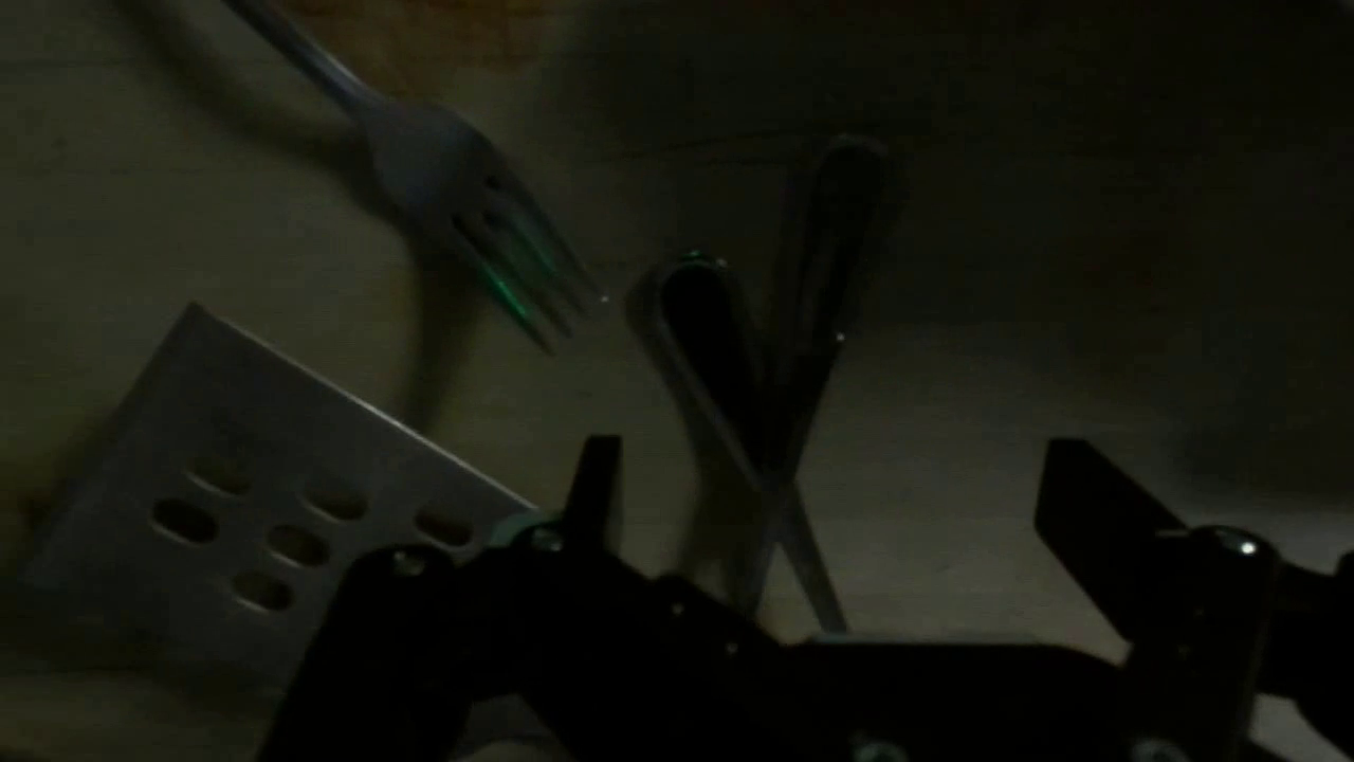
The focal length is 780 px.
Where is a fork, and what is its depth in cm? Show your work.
Position in the image: (449, 181)
Edge pixels: (379, 185), (455, 113)
Size in the image = √((455 − 379)² + (185 − 113)²) = 105 px
True size ≈ 2.5 cm
Depth = focal length × true size ÷ size in the image = 780 × 2.5 ÷ 105 = 18.6 cm
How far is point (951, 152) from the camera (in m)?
0.181
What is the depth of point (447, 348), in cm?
19.5
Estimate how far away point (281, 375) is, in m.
0.182
